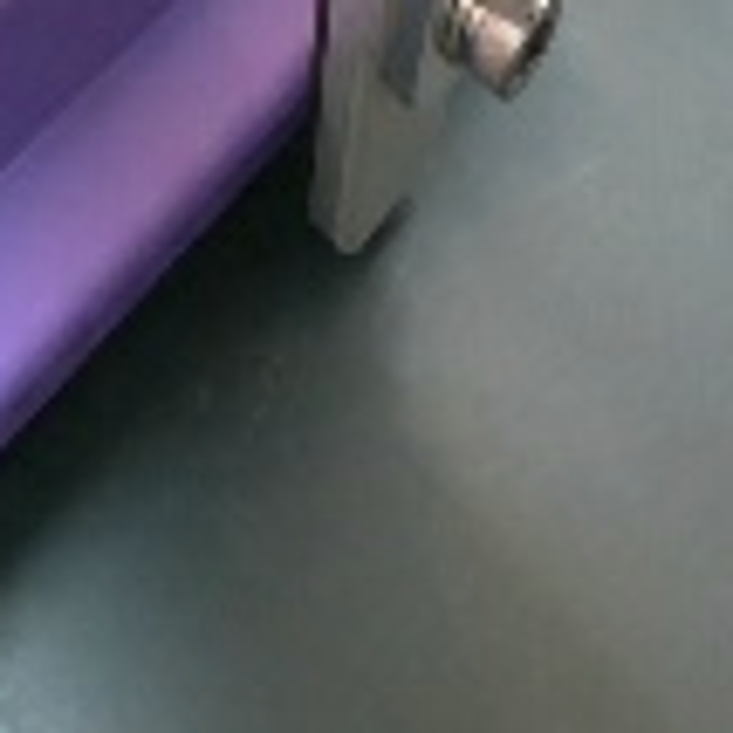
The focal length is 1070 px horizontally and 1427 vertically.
checking depth order, the surface at (37, 530) or the surface at (304, 250) nearer the camera?
The surface at (37, 530)
what depth is the surface at (318, 215) at
13.9 centimeters
I want to know how far the surface at (667, 222) is from the camera.
15.8 centimeters
Is the surface at (352, 414) nearer than 5.8 centimeters to the camera or not? Yes or no?
No
What's the camera depth reading for the surface at (524, 380)?
14.4 centimeters
Report the depth value at the surface at (332, 243).
14.6 centimeters
